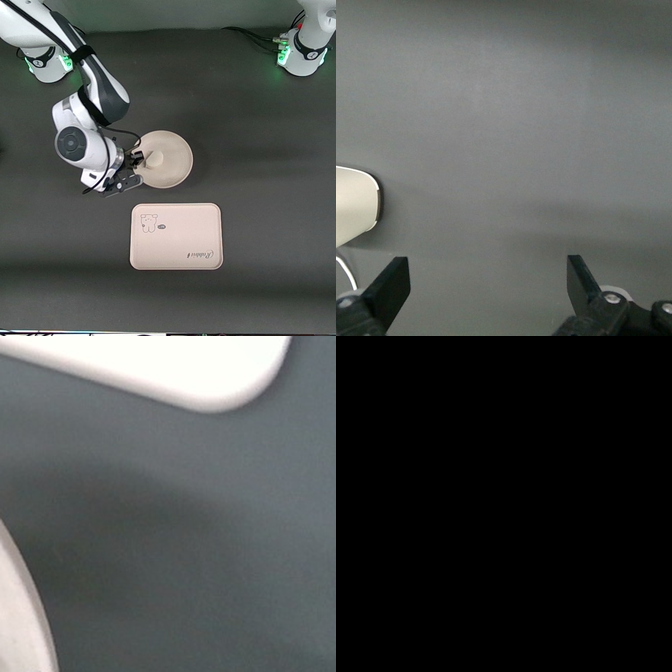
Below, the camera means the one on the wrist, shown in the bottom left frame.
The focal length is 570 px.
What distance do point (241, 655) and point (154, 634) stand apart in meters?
0.049

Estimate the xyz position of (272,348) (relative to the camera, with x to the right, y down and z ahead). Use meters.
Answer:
(0.048, -0.072, 0.275)

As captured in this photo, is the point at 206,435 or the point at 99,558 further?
the point at 99,558

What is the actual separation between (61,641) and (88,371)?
0.158 meters

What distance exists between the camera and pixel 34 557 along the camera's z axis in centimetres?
31.9

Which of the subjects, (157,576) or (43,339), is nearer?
(43,339)

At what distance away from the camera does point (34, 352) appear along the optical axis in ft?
0.948

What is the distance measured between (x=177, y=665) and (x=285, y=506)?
109 millimetres

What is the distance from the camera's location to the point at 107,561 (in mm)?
314

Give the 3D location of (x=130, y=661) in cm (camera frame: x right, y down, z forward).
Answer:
(-2.2, 9.2, 32.8)

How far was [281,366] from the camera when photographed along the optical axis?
27.9 centimetres

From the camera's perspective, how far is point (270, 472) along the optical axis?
0.292m

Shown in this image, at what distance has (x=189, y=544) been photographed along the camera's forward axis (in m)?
0.306

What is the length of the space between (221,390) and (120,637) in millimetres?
149

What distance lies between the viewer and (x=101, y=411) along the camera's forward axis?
0.294 m

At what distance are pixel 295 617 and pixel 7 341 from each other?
0.688ft

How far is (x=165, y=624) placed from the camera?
0.320 metres

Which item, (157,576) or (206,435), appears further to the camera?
(157,576)

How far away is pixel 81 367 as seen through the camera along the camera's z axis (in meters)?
0.288

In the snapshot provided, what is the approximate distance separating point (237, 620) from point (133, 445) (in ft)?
0.361

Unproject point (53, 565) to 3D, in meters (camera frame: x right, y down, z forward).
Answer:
(-0.066, 0.036, 0.319)
